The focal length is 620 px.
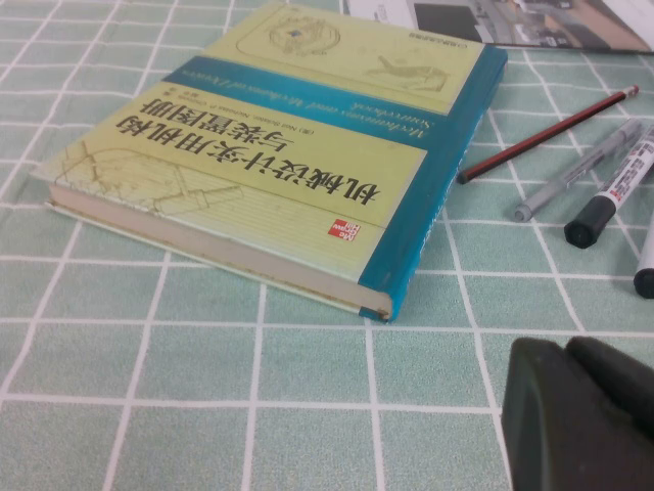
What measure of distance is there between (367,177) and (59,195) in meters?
0.16

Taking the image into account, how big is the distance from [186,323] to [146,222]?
0.06 m

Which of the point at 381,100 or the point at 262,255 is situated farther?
the point at 381,100

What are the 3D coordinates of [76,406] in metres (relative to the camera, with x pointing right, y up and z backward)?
(-0.099, -0.061, -0.246)

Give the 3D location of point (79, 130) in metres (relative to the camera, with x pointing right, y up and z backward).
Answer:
(-0.156, 0.076, -0.391)

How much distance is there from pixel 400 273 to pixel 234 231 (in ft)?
0.26

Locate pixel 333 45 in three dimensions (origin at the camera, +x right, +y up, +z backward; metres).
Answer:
(0.003, 0.145, -0.439)

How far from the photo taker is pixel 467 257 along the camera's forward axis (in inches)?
12.20

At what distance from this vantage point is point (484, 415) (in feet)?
0.80

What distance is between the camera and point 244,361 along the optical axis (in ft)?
0.86

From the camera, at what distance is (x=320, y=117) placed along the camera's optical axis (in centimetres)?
36.7

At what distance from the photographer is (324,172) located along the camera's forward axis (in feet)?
1.06

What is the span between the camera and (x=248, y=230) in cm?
28.8

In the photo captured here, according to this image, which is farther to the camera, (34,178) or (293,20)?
(293,20)

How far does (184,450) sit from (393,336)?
9.8 centimetres

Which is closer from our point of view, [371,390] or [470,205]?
[371,390]

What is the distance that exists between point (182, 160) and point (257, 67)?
0.12 metres

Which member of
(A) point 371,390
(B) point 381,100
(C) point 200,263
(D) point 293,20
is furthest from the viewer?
(D) point 293,20

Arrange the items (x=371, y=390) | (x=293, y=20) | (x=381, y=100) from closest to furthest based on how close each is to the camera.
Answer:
(x=371, y=390), (x=381, y=100), (x=293, y=20)

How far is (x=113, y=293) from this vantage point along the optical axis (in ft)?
0.95

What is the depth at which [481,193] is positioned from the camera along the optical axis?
349mm

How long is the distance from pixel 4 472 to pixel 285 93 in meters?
0.26

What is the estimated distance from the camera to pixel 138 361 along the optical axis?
261mm
